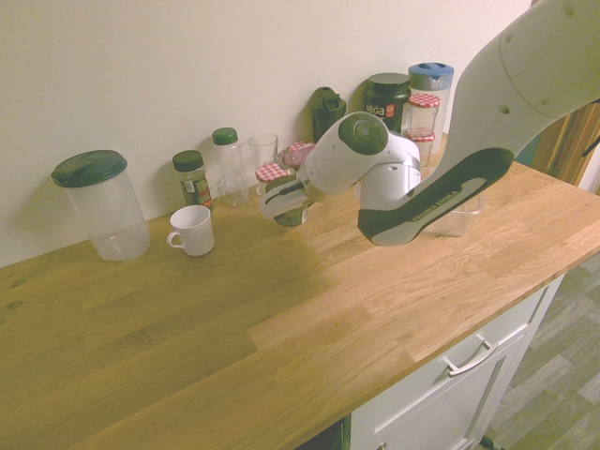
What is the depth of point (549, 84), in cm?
29.0
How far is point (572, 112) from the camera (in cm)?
30.2
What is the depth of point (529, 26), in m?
0.293
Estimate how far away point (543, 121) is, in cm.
31.5
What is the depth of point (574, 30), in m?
0.266
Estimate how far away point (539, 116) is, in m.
0.312
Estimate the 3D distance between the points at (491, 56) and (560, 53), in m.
0.059
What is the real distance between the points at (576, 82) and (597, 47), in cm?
2.6
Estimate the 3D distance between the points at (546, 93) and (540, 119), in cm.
2.6
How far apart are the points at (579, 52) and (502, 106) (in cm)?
6.5
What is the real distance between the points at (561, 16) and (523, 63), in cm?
3.7
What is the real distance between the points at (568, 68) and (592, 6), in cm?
4.1
